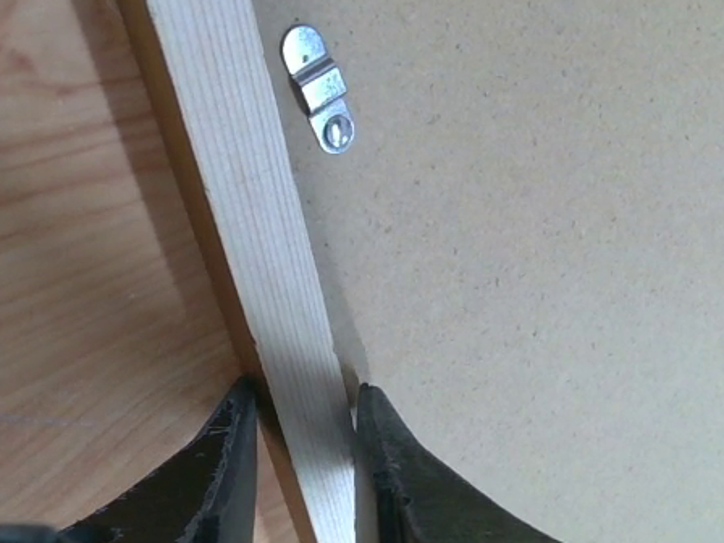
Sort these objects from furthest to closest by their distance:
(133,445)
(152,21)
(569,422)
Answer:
(569,422), (133,445), (152,21)

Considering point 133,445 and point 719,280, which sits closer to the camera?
point 133,445

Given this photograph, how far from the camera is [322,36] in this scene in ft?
0.41

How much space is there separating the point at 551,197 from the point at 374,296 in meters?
0.05

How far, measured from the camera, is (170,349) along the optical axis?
137mm

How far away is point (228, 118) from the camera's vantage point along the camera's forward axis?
119 millimetres

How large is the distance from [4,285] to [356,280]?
0.07 m

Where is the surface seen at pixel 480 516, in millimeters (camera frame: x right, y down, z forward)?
(14, 29, 82)

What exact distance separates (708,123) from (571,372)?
71 millimetres

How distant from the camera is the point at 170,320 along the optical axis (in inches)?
5.30

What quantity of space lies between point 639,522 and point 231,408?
179 mm

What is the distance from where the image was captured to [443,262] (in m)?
0.16

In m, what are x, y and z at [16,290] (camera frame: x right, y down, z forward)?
(-0.060, 0.003, 0.118)

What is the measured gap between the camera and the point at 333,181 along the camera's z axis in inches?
5.44

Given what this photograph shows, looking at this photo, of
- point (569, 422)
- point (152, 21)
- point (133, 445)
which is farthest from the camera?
point (569, 422)

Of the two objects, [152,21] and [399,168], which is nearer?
[152,21]

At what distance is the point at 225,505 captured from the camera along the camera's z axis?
0.08 metres

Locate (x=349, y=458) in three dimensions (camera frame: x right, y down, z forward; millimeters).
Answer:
(-3, 43, 158)

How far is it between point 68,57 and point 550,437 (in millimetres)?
157

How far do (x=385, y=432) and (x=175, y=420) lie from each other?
0.05 m

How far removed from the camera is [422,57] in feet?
0.45

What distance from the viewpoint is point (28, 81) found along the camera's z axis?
0.355 ft

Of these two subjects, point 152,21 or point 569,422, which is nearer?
point 152,21
